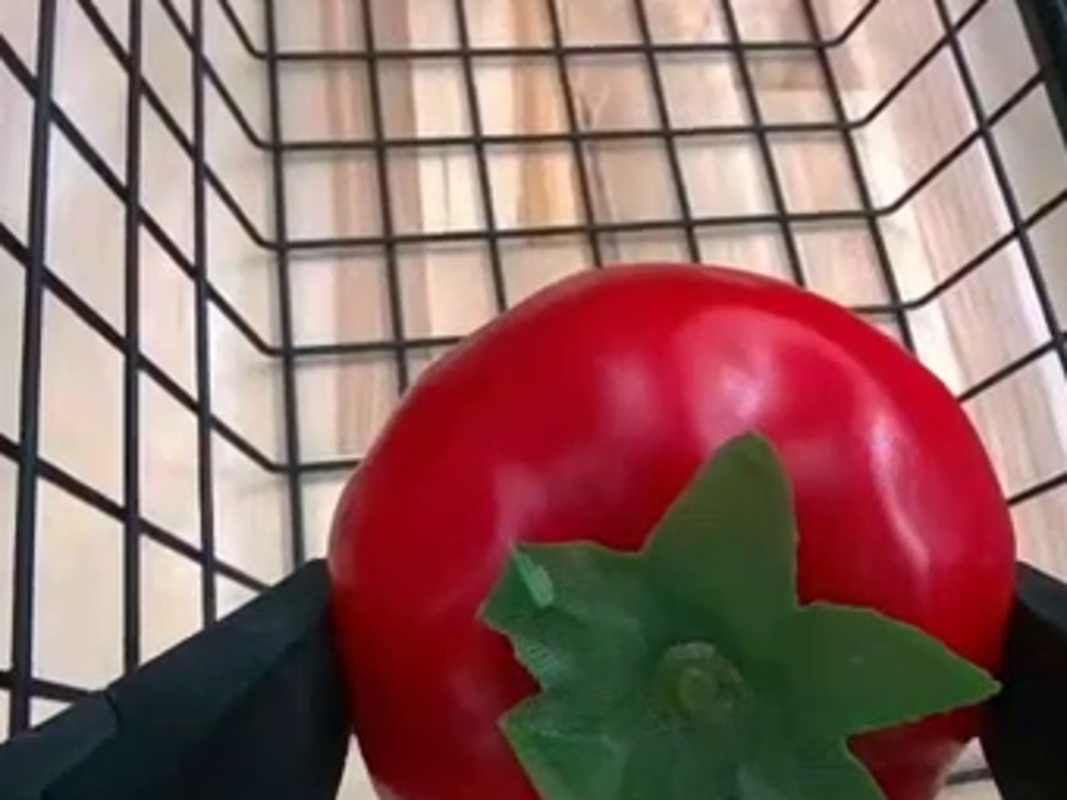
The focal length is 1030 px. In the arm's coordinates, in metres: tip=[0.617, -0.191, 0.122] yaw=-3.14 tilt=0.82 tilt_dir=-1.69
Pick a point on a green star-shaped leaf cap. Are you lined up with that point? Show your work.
Green star-shaped leaf cap: pixel (670, 591)
Where the gripper would land, going straight down: (688, 616)
Error right in the image ≈ -0.007 m
Error up in the image ≈ -0.006 m, ignoring height (the point only appears above the landing spot because of the viewpoint)
Image right, in the arm's axes = (cos(yaw), sin(yaw)) = (cos(-3.14), sin(-3.14)) = (-1.000, -0.002)
Image up, in the arm's axes = (-sin(yaw), cos(yaw)) = (0.002, -1.000)
Move = error right × image right + error up × image up = -0.007 × (-1.000, -0.002) + (-0.006) × (0.002, -1.000) = (0.007, 0.006) m
New position = tip + move = (0.617, -0.191) + (0.007, 0.006) = (0.624, -0.185) m
Length of the move = √(0.007² + 0.006²) = 0.009 m
Lined up (within 0.02 m)? 0.009 < 0.02, so yes
